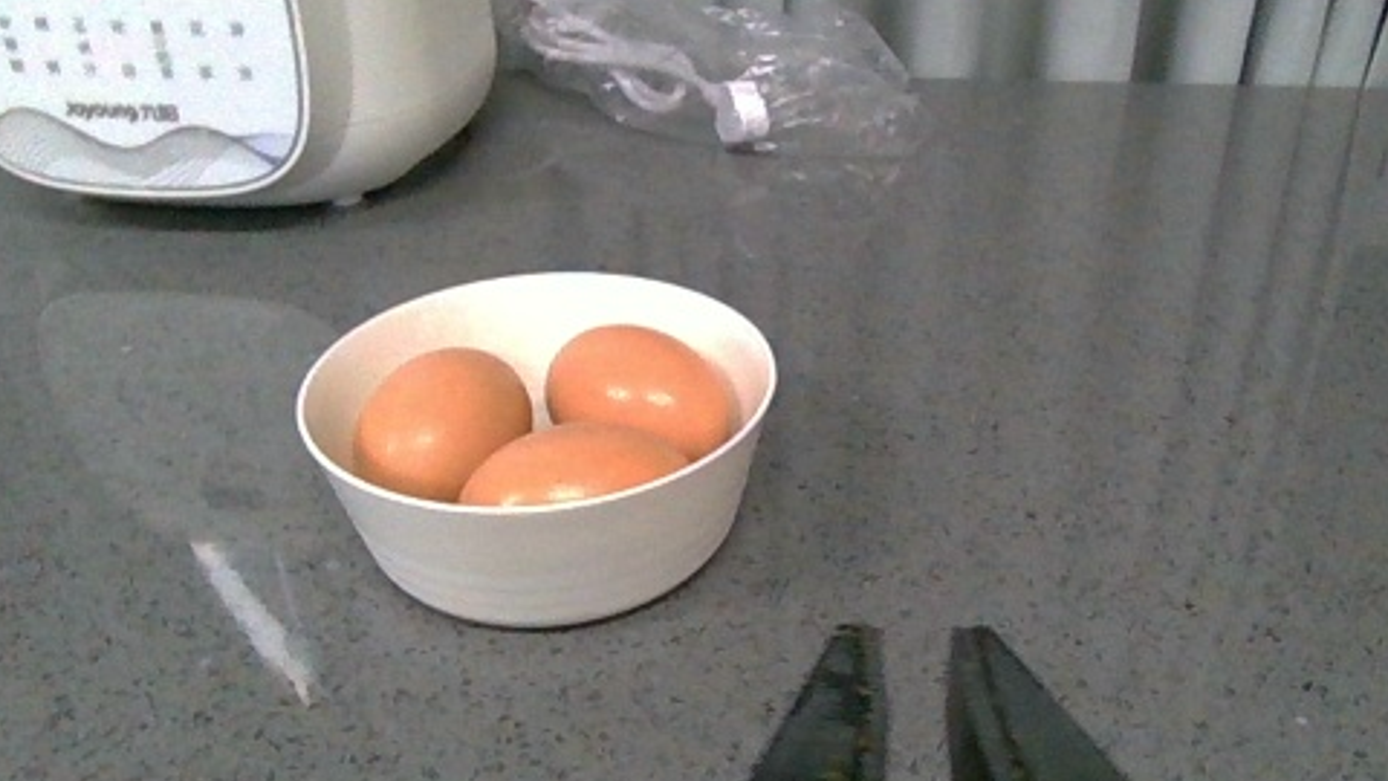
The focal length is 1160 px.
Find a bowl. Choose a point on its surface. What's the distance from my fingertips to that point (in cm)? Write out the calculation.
Where the fingertips would meet: pixel (884, 658), depth ~ 10.0 cm
Bowl: pixel (582, 559), depth ~ 25.9 cm
Ahead = object depth - fingertip depth = 25.9 - 10.0 = 15.9 cm
Right of the fingertips ~ -5.5 cm
Down from the fingertips ~ 1.3 cm
Straight-line distance = sqrt(ahead**2 + right**2 + down**2) = sqrt(15.9**2 + (-5.5)**2 + 1.3**2) = 16.9 cm
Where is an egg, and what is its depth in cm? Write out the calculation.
Pixel: (634, 377)
Edge pixels: (554, 360), (732, 410)
Size in pixels = sqrt((732 - 554)**2 + (410 - 360)**2) = 185 px
True size ~ 5.2 cm
Distance from the camera = focal length * true size / size in pixels = 1160 * 5.2 / 185 = 32.6 cm
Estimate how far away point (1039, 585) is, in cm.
29.9
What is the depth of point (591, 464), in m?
0.266
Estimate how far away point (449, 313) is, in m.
0.328
